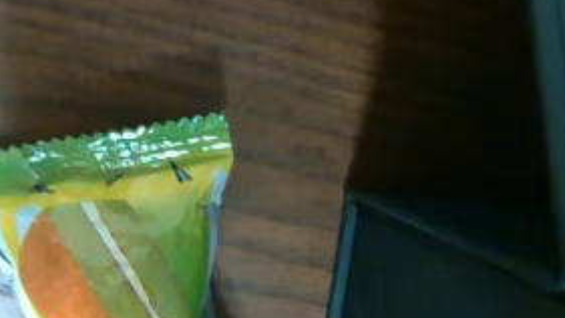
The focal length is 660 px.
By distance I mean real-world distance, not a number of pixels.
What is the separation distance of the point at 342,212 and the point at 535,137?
0.060 meters

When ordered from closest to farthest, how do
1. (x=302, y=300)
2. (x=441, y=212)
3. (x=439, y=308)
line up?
(x=439, y=308) → (x=441, y=212) → (x=302, y=300)

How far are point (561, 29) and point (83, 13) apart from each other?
0.096 meters

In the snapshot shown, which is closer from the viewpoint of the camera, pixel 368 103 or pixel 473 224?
pixel 473 224

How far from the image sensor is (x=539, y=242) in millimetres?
122

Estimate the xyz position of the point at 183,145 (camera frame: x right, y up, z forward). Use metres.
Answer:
(-0.021, 0.003, 0.140)

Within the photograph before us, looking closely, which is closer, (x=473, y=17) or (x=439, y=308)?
(x=439, y=308)

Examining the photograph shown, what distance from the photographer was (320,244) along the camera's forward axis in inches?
6.61

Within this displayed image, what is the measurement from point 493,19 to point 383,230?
6.5 centimetres

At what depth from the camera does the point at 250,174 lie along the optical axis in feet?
0.523

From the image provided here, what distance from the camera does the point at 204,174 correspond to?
0.138 m

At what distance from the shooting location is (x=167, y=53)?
149 millimetres

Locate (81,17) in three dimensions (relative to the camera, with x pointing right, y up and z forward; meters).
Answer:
(-0.044, 0.031, 0.143)

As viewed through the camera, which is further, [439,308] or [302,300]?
[302,300]

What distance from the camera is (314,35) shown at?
0.159 m

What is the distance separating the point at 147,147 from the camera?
13.9 centimetres

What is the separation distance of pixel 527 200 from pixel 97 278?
114 millimetres

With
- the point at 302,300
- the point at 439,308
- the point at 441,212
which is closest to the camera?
the point at 439,308

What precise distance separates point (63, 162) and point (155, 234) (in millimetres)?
26

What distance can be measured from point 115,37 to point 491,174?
0.105m

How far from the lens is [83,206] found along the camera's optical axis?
0.432 feet

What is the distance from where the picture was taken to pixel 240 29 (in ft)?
0.504

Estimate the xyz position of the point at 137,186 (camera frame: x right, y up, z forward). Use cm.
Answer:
(-3.0, -0.6, 13.5)
